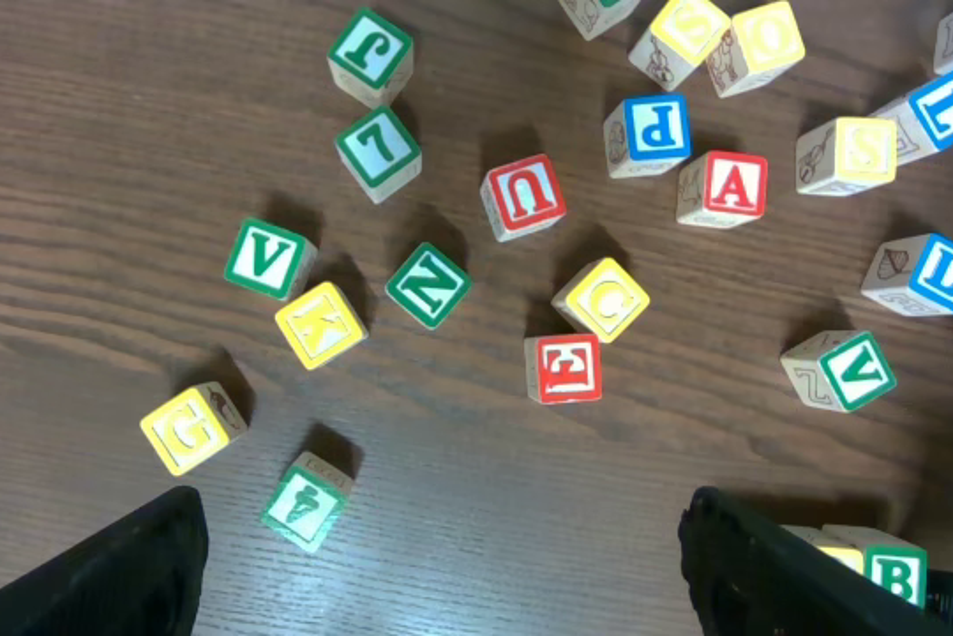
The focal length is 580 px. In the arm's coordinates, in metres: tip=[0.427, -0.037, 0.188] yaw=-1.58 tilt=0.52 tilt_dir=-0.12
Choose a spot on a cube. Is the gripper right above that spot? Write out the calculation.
Cube: pixel (724, 186)
Spot straight below the gripper: (413, 409)
Error right in the picture: about 0.143 m
Error up in the picture: about 0.107 m
Picture right, in the arm's axes = (cos(yaw), sin(yaw)) = (cos(-1.58), sin(-1.58)) = (-0.009, -1.000)
Picture up, in the arm's axes = (-sin(yaw), cos(yaw)) = (1.000, -0.009)
Move = error right * picture right + error up * picture up = 0.143 * (-0.009, -1.000) + 0.107 * (1.000, -0.009) = (0.106, -0.144) m
Goal = tip + move = (0.427, -0.037) + (0.106, -0.144) = (0.533, -0.181) m
Length of the move = sqrt(0.106^2 + (-0.144)^2) = 0.179 m
Lined up (within 0.02 m)? 0.179 >= 0.02, so no
